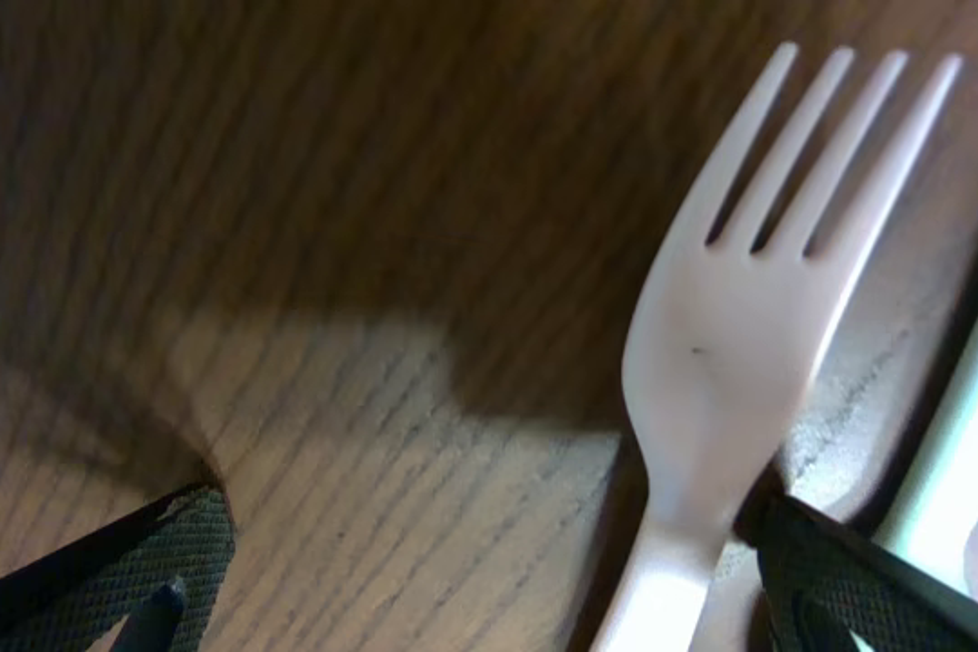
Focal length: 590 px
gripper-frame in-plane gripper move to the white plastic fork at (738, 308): right by 3.3 cm; up by 4.1 cm
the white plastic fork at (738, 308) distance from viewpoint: 7.7 cm
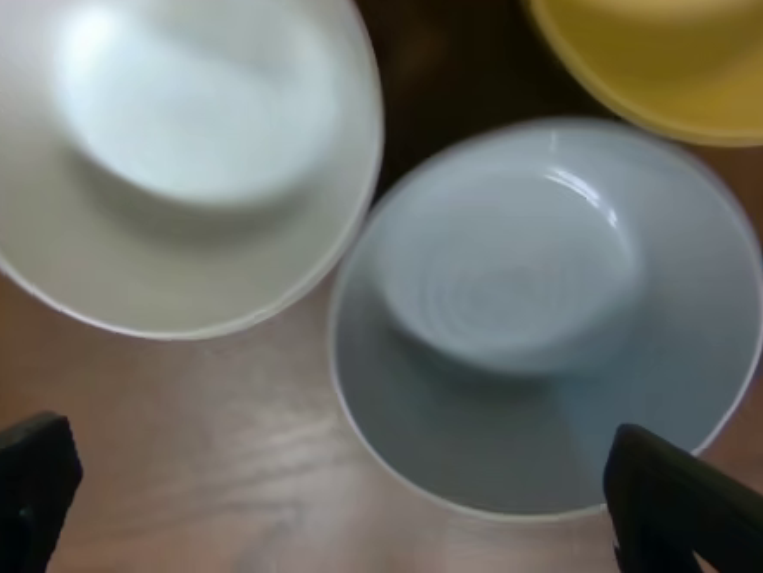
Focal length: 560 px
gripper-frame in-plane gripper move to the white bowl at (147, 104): left by 6.3 cm; up by 4.0 cm
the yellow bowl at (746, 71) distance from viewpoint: 16.7 cm
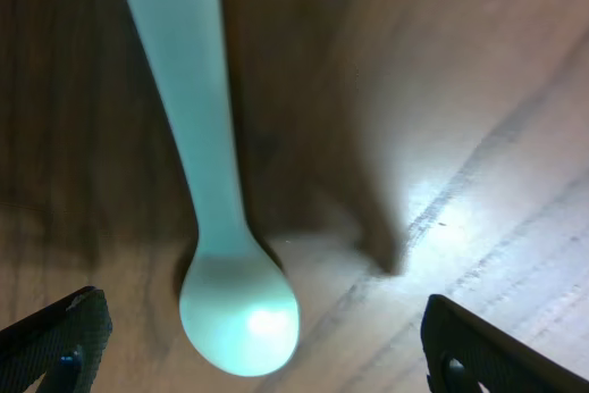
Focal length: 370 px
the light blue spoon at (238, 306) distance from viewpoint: 10.0 cm
